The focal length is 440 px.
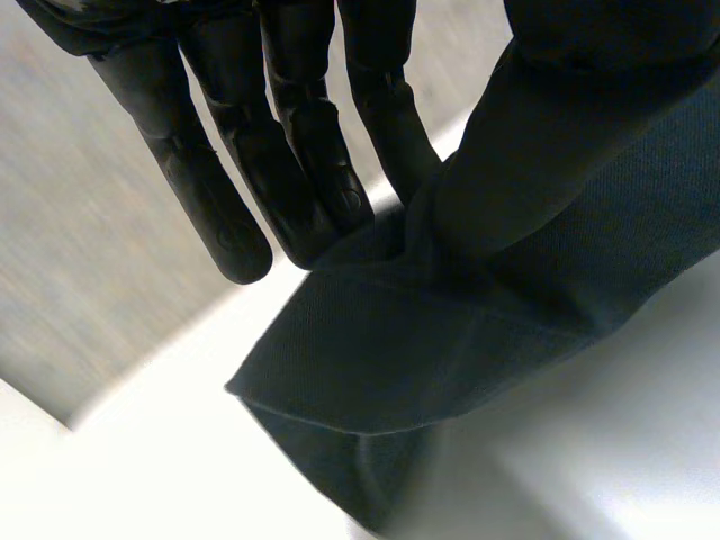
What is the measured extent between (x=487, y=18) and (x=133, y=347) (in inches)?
31.50

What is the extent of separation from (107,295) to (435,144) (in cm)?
57.2

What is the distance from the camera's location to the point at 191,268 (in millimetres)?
681

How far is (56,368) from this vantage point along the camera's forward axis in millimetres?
645

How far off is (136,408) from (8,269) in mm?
260

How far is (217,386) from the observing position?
19.81 inches

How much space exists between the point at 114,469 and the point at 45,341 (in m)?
0.26

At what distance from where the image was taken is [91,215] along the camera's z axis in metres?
0.61

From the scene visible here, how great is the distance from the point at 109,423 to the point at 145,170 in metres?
0.35

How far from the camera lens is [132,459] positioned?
1.576 feet

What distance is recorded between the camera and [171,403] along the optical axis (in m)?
0.53

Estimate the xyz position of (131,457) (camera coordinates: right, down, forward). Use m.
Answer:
(-0.255, 0.204, 0.486)

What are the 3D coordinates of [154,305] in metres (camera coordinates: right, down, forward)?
(-0.316, 0.049, 0.674)

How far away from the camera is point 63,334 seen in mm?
638

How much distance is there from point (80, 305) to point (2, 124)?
25.3 centimetres

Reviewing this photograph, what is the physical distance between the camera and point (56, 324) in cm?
63.1

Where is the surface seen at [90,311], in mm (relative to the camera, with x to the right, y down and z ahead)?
(-397, 55, 643)

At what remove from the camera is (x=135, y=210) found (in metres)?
0.63
